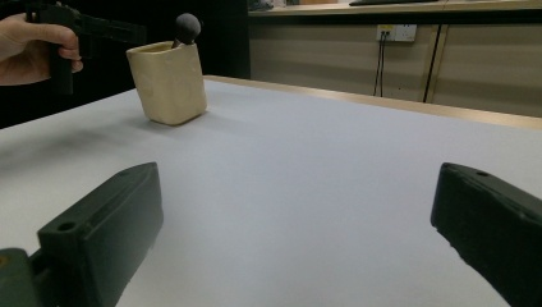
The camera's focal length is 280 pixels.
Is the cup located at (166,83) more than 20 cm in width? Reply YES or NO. NO
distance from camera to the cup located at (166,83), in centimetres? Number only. 38.5
